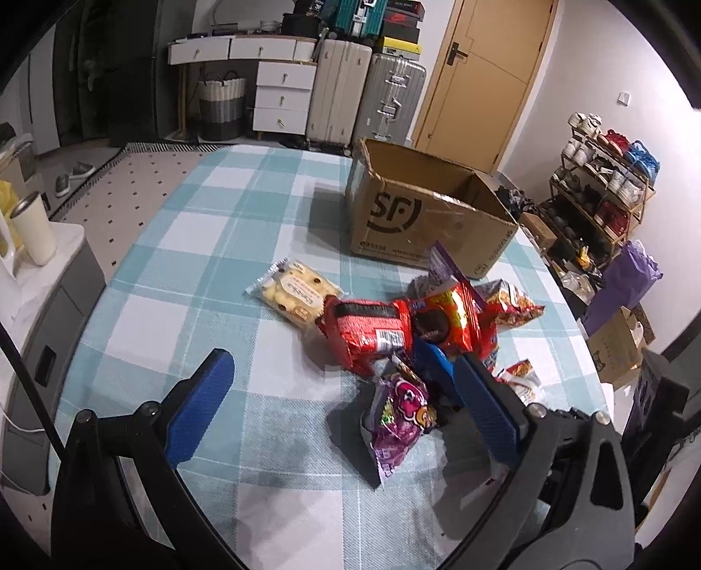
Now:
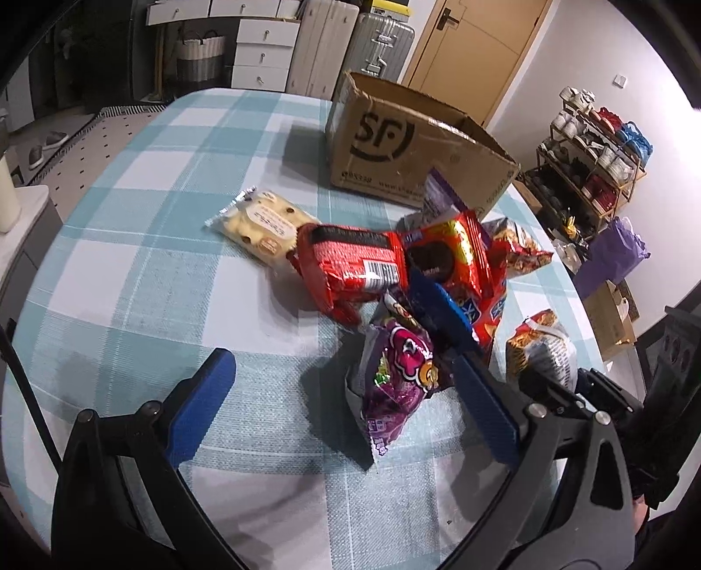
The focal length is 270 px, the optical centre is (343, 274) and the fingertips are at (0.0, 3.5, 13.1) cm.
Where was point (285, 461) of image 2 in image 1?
[312, 480]
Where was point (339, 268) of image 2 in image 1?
[357, 337]
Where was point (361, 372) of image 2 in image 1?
[372, 413]
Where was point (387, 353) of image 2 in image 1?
[391, 400]
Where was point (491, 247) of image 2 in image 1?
[485, 309]
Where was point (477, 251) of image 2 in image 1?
[471, 315]
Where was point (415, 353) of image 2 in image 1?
[413, 400]
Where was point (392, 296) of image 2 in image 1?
[398, 356]
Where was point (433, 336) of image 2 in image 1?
[429, 386]
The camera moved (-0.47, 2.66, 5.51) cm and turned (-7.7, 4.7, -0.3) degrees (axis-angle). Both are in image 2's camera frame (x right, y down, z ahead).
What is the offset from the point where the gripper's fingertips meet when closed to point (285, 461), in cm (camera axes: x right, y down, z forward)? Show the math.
Same point in image 1: (312, 480)
Lens distortion: too large to triangulate
Estimated depth ≈ 14.1 cm
Right of the camera ≈ -3.7 cm
Down from the camera ≈ 12.1 cm
Offset = (right, down, depth) - fingertips = (-3.7, 12.1, 14.1) - (0.0, 3.5, 13.1) = (-3.7, 8.6, 1.0) cm
Would the fingertips close on that exact spot? no
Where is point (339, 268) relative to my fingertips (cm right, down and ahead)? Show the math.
Same point in image 1: (357, 337)
Lens distortion: small
With the camera's turn undone = (357, 337) rotated by (7.7, -4.7, 0.3) degrees = (335, 300)
Shift in y = 300 - 268 = 32 px
Pixels from centre = 300 - 274 = 26 px
Depth = (focal length · move down - pixels from centre · move ahead) / shift = (270 · 2.66 - 26 · 5.51) / 32 = (718.2 - 143.26) / 32 = 574.94 / 32 = 18.0 cm
Right of the camera = (x - centre x) · depth / focal length = (339 - 343) · 18.0 / 270 = -0.3 cm
Down from the camera = (y - centre y) · depth / focal length = (268 - 274) · 18.0 / 270 = -0.4 cm
Offset = (right, down, depth) - fingertips = (-0.3, -0.4, 18.0) - (0.0, 3.5, 13.1) = (-0.3, -3.9, 4.9) cm
Would the fingertips close on that exact spot? no
